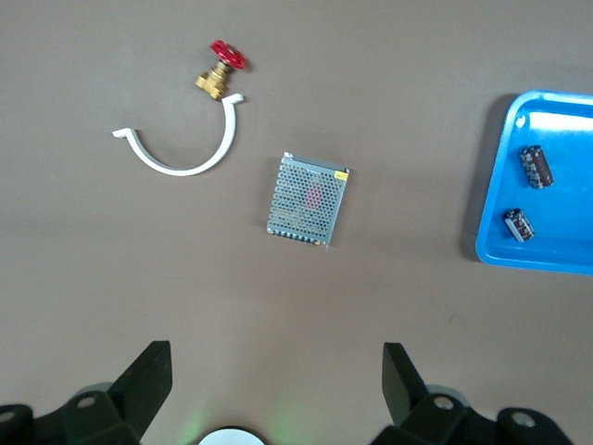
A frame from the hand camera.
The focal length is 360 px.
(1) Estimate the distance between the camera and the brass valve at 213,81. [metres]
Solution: 0.507 m.
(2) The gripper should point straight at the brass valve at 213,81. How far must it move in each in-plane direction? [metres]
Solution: Left by 0.112 m, up by 0.237 m.
